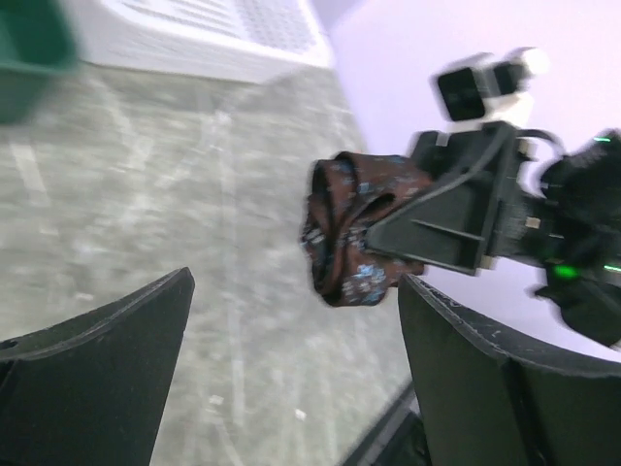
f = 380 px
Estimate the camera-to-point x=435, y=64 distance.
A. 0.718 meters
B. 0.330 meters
A
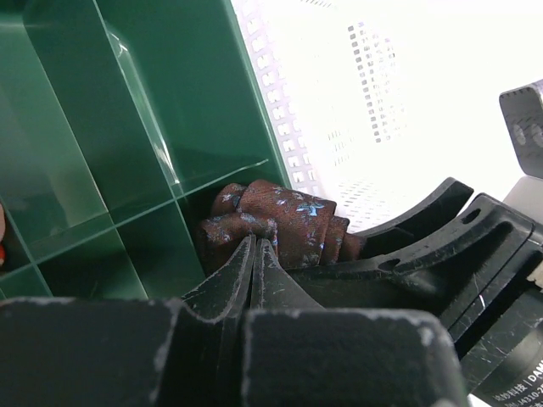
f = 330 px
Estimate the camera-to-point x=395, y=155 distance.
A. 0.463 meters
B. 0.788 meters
A
